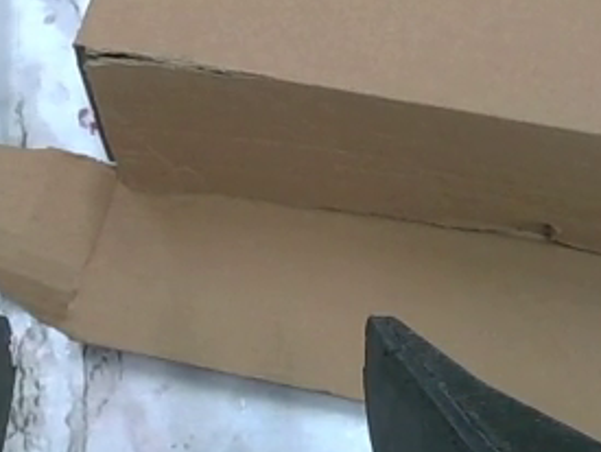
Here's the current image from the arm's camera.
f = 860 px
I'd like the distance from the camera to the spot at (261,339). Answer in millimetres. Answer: Roughly 241 mm.
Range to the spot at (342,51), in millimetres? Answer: Roughly 210 mm.
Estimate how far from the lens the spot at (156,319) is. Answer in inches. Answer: Roughly 9.5 in.
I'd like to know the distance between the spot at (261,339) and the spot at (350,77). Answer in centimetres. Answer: Roughly 7.9 cm.
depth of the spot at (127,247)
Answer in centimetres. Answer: Roughly 25.0 cm.
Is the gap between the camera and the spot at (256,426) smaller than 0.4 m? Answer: Yes.
